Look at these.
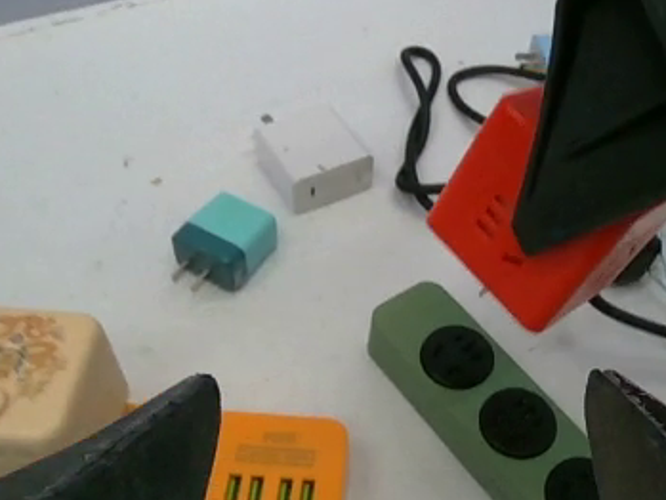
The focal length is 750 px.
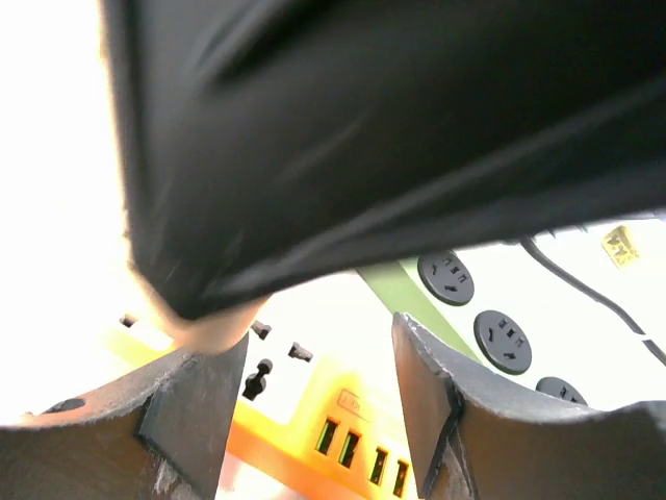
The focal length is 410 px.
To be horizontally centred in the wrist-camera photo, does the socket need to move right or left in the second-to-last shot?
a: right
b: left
b
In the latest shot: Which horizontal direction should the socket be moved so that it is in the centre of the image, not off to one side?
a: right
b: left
b
